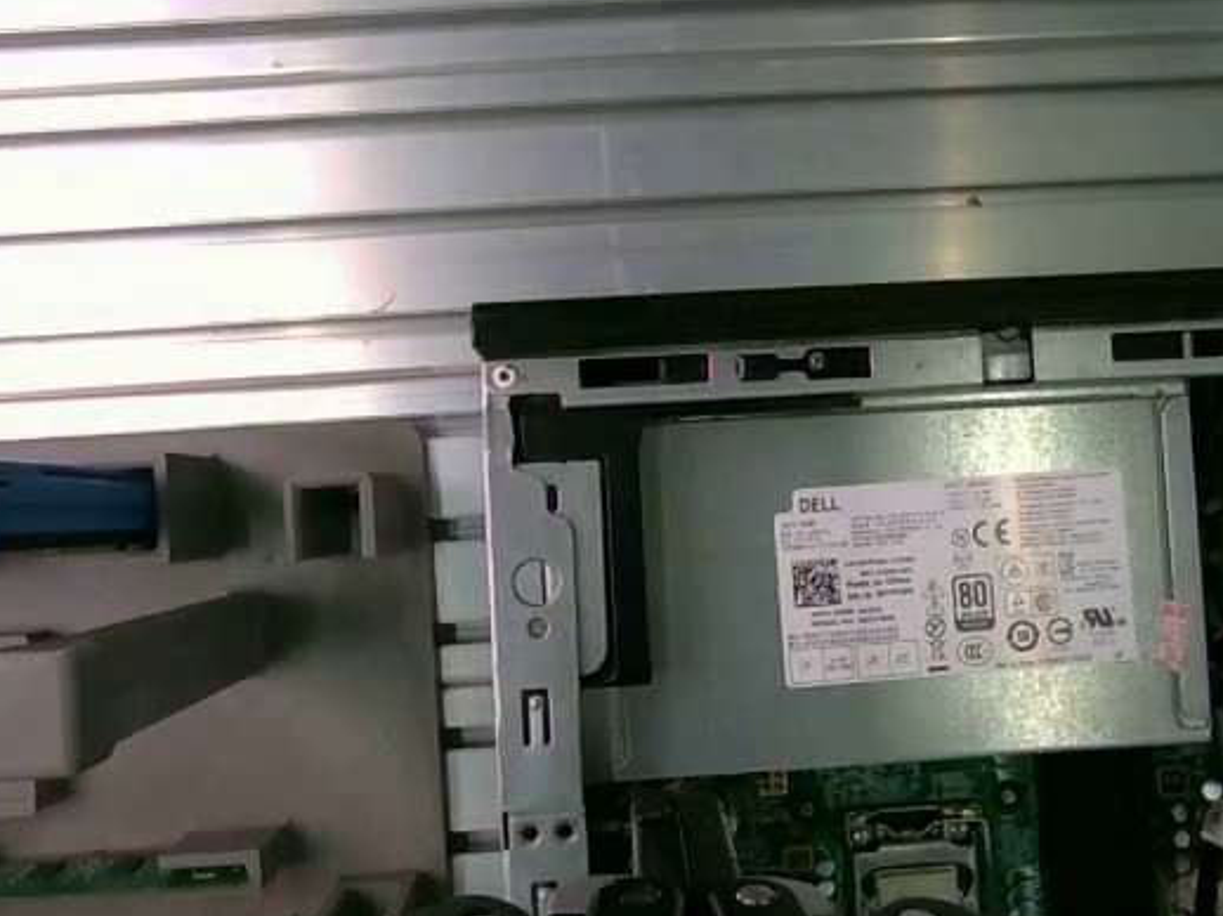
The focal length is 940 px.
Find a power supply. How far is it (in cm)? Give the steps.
Position in the image: (907, 593)
Opposite edges: (874, 404), (899, 762)
Size in pixels = sqrt((899 - 874)**2 + (762 - 404)**2) = 359 px
Real size ~ 7.7 cm
Depth = focal length * real size / size in pixels = 940 * 7.7 / 359 = 20.2 cm
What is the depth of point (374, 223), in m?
0.360
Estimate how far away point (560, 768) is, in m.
0.184
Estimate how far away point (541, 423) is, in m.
0.190
